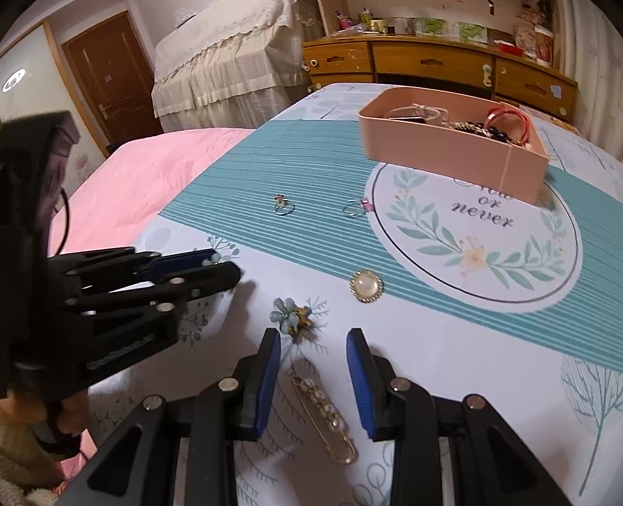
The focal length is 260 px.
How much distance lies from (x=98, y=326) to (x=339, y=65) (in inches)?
48.82

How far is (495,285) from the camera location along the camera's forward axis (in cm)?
13.1

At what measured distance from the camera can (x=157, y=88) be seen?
5.119ft

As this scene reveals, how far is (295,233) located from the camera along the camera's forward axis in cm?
19.6

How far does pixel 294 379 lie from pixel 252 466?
0.06 metres

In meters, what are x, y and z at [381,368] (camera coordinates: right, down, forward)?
(0.027, 0.043, 0.088)

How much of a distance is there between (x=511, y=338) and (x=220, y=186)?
301 mm

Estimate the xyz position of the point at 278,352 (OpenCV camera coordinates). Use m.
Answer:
(-0.015, 0.044, 0.109)

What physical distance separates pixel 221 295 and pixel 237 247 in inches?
1.75

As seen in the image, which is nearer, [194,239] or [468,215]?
[468,215]

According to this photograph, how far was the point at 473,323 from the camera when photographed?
0.397 ft

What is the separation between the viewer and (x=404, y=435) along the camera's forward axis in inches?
2.12

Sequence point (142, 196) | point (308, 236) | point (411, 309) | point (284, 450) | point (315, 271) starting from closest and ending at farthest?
point (284, 450), point (411, 309), point (315, 271), point (308, 236), point (142, 196)

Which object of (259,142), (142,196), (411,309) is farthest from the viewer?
(142,196)

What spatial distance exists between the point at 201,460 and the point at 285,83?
4.598ft

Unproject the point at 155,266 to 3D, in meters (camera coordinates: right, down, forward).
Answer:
(-0.100, 0.008, 0.144)

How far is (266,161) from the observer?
284 mm

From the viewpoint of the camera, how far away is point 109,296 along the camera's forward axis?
9.3 centimetres

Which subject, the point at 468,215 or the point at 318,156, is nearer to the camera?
the point at 468,215

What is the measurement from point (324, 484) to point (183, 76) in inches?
80.67

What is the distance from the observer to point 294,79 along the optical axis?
1113mm

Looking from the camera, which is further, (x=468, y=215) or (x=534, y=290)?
(x=468, y=215)

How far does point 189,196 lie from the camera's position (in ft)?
0.93
